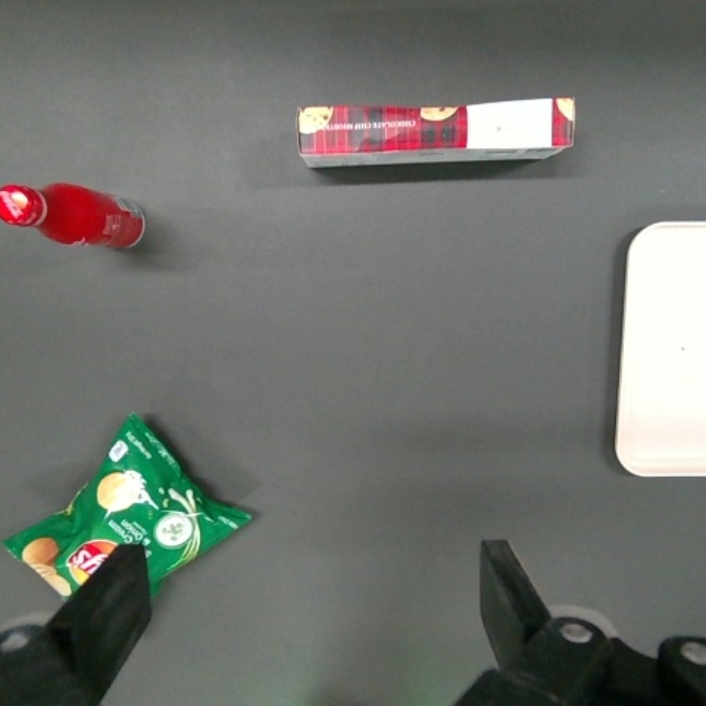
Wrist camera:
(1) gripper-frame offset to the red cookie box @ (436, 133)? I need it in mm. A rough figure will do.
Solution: right 85; up 188; forward 350
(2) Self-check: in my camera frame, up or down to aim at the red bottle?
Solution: up
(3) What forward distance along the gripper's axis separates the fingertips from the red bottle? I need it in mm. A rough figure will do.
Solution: 292
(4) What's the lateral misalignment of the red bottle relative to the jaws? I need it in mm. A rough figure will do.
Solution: left 199
